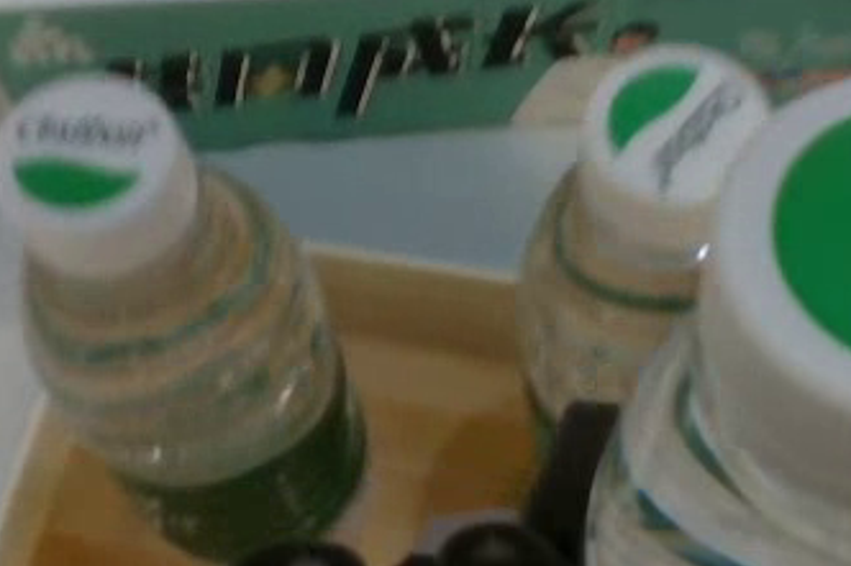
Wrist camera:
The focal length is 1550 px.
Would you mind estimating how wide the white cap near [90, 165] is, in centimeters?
about 3cm
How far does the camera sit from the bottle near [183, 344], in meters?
about 0.29m
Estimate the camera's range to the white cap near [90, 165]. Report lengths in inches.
about 10in
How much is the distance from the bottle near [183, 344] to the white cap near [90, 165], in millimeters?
about 47mm
